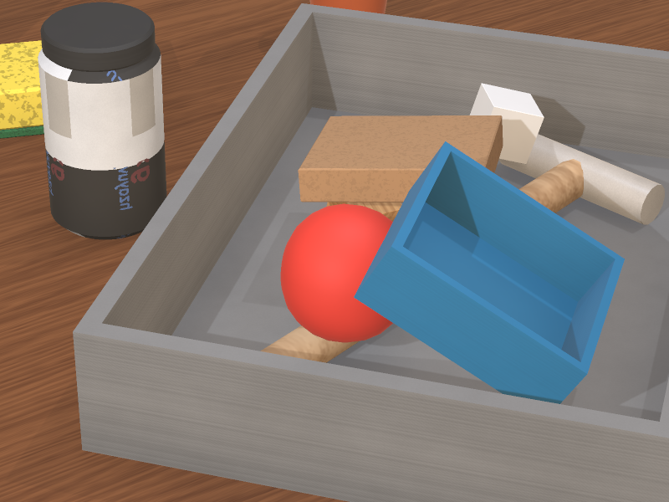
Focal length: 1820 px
Prompt: Camera-to-spot at pixel (477, 87) range? Answer in millimetres.
Response: 1210 mm

Prompt: Depth estimate for the tray at pixel (500, 269), please. Answer in millimetres.
Response: 970 mm

Prompt: Report the depth value at the box at pixel (390, 154). Answer in millimetres.
Response: 1038 mm

Prompt: The cube at pixel (513, 118) — depth? Answer in millimetres.
Response: 1123 mm

Prompt: Depth to the jar at pixel (103, 119), please. Answer in millimetres.
Response: 1060 mm

Prompt: Between the jar at pixel (103, 119) and the tray at pixel (500, 269), what's the distance? Answer in millimetres.
Response: 256 mm

Prompt: How far from the camera would you say the spot at pixel (453, 465) is? Answer in millimetres.
Response: 879 mm

